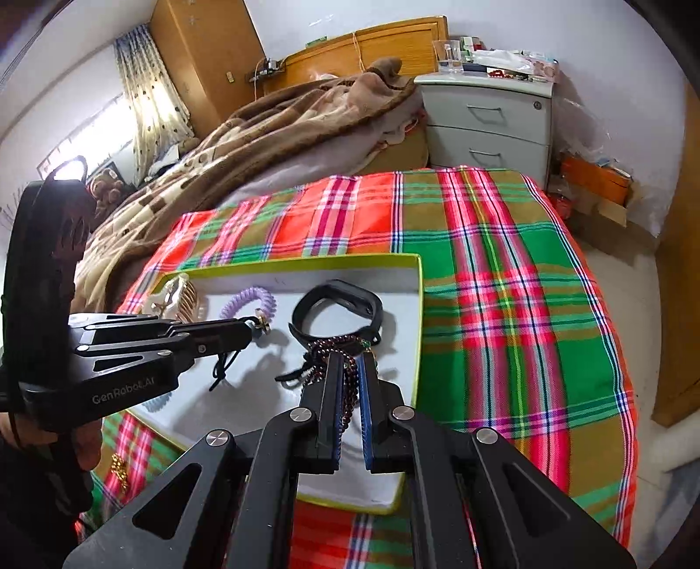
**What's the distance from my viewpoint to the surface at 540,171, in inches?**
The depth is 21.7in.

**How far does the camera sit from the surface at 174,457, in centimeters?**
I'd estimate 14.7cm.

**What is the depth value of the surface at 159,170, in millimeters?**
Depth: 1701mm.

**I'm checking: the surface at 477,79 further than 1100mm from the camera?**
No.

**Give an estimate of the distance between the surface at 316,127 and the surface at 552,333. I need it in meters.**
Close to 0.654m.

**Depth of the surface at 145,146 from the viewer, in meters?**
Maybe 1.593m.

